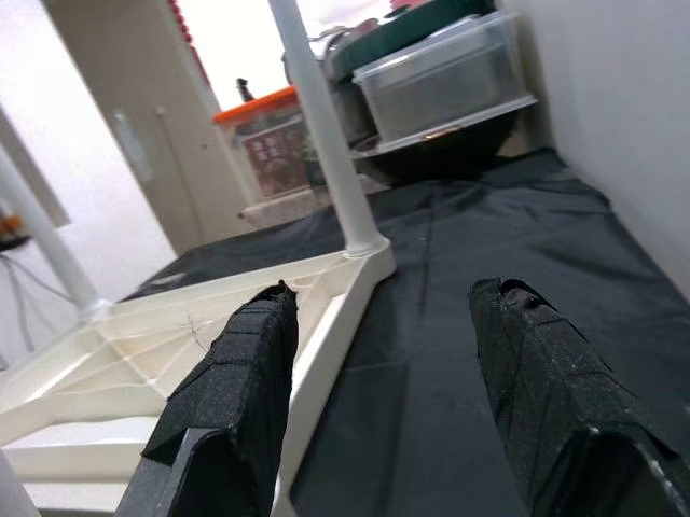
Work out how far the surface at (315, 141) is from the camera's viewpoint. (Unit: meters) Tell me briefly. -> The surface at (315, 141) lies at roughly 0.496 meters from the camera.
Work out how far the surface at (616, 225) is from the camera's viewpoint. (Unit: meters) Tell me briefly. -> The surface at (616, 225) lies at roughly 0.395 meters from the camera.
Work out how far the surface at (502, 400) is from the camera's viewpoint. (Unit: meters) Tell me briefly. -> The surface at (502, 400) lies at roughly 0.084 meters from the camera.
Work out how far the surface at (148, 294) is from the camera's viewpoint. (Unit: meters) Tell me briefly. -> The surface at (148, 294) lies at roughly 0.756 meters from the camera.
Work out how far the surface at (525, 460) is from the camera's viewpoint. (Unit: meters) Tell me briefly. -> The surface at (525, 460) lies at roughly 0.074 meters from the camera.
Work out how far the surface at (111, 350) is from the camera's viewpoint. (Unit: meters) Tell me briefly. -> The surface at (111, 350) lies at roughly 0.531 meters from the camera.
